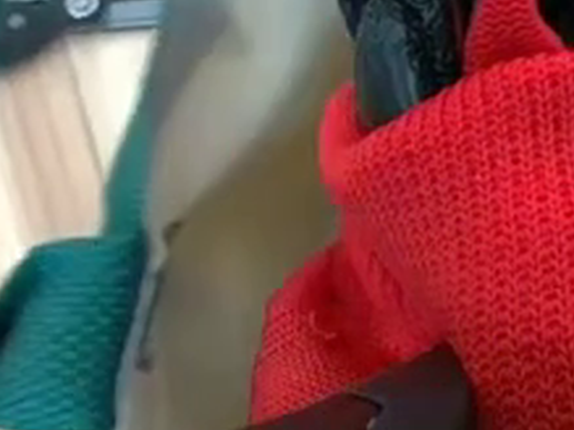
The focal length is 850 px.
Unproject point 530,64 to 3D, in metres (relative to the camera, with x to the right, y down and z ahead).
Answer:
(0.024, -0.015, 0.081)

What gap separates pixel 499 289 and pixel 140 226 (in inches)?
2.17

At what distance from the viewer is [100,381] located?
0.365 feet

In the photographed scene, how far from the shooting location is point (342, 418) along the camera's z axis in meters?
0.07

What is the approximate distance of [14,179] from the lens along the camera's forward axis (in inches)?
11.77

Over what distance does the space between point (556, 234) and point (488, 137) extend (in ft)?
0.04

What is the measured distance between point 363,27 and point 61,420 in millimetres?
61

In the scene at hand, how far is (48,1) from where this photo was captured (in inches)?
11.86

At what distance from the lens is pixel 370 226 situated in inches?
3.69

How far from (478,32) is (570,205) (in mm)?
20

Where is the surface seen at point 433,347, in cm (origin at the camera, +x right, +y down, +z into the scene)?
(1.6, 1.4, 9.0)

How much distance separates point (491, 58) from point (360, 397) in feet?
0.12

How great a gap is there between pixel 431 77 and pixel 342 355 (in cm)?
3.6

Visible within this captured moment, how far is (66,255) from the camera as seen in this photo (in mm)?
115

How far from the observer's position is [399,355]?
100 mm

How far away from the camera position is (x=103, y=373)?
0.11 metres

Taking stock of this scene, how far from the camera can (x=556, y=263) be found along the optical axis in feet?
0.26

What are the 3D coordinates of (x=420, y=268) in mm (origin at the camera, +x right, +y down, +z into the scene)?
(14, 6, 88)
